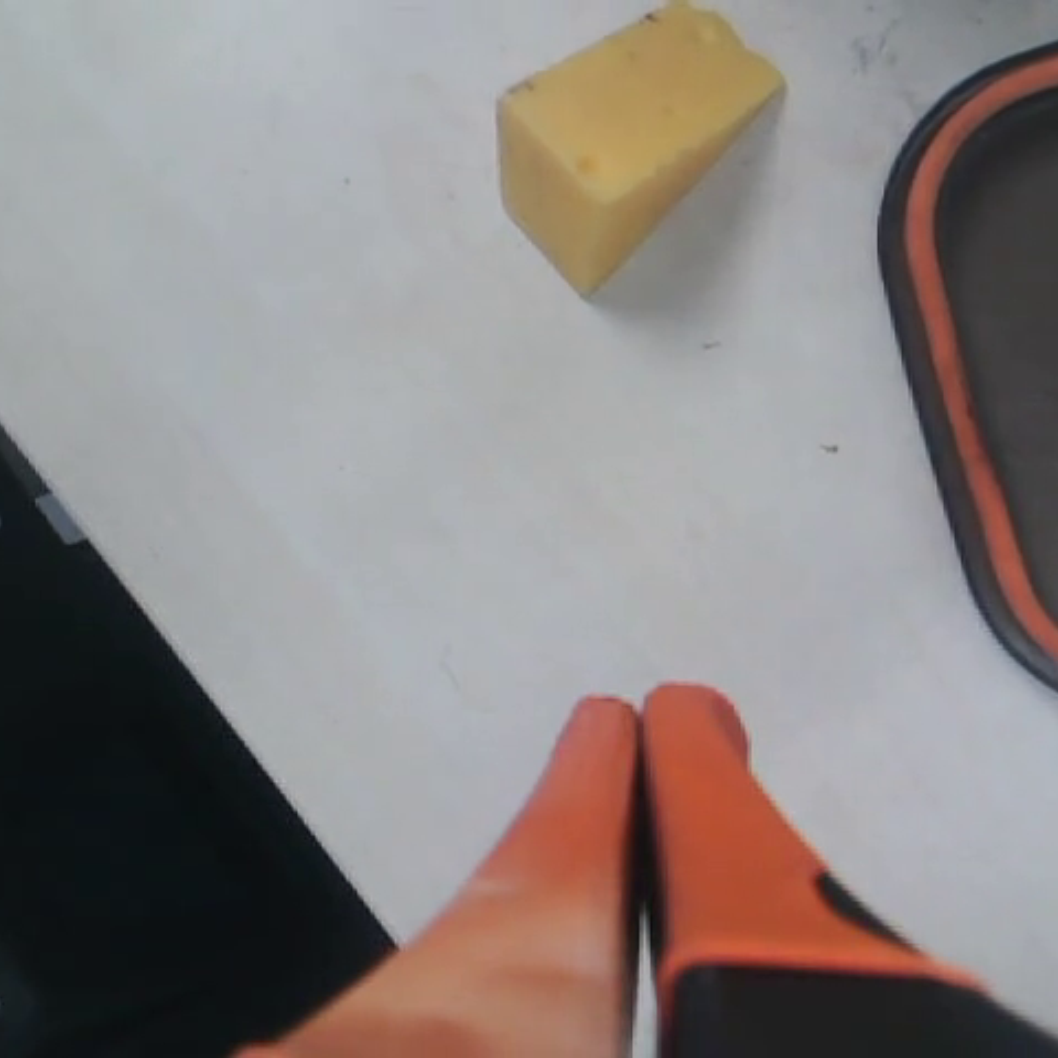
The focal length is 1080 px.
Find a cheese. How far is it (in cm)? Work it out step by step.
Location: (607, 137)
Endpoints: (558, 67), (689, 191)
Apparent span = √((689 − 558)² + (191 − 67)²) = 180 px
True span ≈ 4.2 cm
Distance = focal length × true span ÷ apparent span = 1080 × 4.2 ÷ 180 = 25.2 cm
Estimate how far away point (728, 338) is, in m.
0.268
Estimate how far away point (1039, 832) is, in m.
0.257
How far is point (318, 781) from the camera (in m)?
0.285
